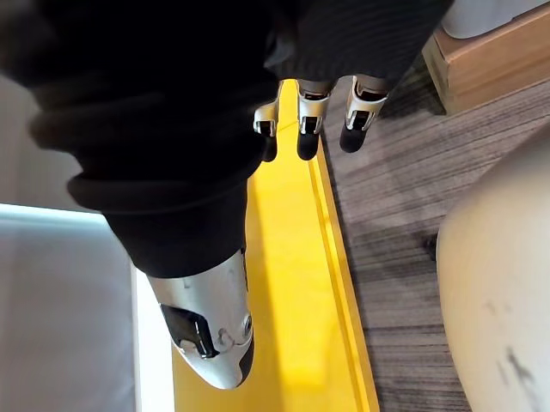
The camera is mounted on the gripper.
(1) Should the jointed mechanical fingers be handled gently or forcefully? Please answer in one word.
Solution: Gently
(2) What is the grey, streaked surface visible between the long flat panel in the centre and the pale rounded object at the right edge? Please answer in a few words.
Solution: The floor
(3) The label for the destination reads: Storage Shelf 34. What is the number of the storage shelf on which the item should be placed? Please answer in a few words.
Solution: Shelf 34
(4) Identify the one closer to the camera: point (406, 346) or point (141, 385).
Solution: point (406, 346)
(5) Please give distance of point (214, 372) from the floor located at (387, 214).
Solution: 23.5 inches
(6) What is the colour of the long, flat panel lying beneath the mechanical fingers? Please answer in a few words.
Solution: Bright yellow
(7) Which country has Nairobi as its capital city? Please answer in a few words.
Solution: Kenya
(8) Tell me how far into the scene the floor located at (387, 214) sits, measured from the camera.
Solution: 23.4 inches
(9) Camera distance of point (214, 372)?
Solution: 2.9 inches
